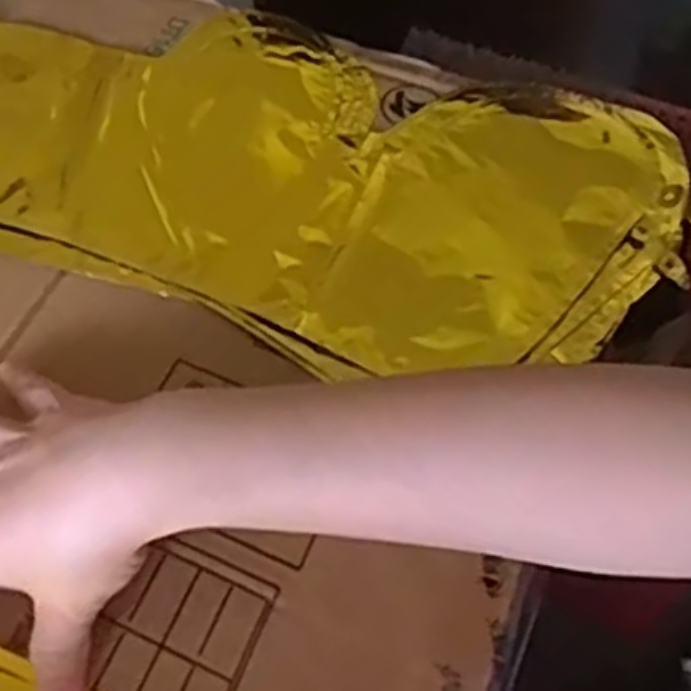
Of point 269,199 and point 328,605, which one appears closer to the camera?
point 328,605

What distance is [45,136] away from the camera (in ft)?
1.709

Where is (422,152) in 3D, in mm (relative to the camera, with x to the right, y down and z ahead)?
(43, -108, 535)

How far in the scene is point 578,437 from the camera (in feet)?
1.031

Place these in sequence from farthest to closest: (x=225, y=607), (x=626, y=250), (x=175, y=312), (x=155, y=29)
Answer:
(x=155, y=29)
(x=626, y=250)
(x=175, y=312)
(x=225, y=607)

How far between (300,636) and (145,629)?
0.195 ft

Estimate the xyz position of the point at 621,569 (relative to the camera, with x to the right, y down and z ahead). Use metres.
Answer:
(0.090, 0.071, 0.343)

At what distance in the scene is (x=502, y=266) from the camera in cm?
49.2

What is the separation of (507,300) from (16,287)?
239 millimetres

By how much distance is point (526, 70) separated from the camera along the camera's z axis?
0.970 metres

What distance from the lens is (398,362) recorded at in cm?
46.3

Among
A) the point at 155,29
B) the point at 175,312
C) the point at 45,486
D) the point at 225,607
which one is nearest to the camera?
the point at 45,486

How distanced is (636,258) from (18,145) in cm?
33.6

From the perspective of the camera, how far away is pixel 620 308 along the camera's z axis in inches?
19.34

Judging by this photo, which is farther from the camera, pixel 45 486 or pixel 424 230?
pixel 424 230

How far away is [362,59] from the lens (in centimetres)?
57.7

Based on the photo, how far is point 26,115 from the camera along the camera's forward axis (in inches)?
20.91

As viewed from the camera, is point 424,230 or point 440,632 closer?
point 440,632

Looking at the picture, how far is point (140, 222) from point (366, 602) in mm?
213

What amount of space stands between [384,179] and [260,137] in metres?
0.074

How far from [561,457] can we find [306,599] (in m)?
0.139

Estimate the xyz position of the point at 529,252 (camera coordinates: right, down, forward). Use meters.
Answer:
(0.093, -0.048, 0.498)

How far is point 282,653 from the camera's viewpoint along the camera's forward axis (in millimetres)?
395
